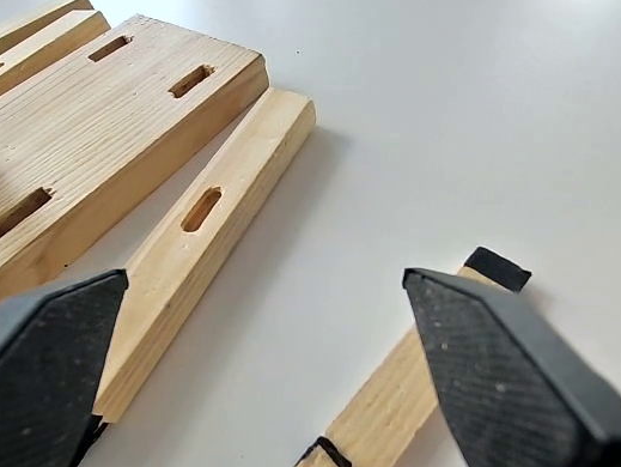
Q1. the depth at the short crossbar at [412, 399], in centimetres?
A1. Roughly 13.5 centimetres.

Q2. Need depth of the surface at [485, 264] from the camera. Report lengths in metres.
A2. It's 0.163 metres away.

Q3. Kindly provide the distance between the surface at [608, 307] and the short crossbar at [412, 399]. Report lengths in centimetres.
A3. I get 10.0 centimetres.

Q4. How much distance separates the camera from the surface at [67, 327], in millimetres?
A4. That's 69 millimetres.

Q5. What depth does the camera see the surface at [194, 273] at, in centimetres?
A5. Roughly 16.0 centimetres from the viewpoint.

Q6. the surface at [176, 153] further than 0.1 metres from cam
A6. yes

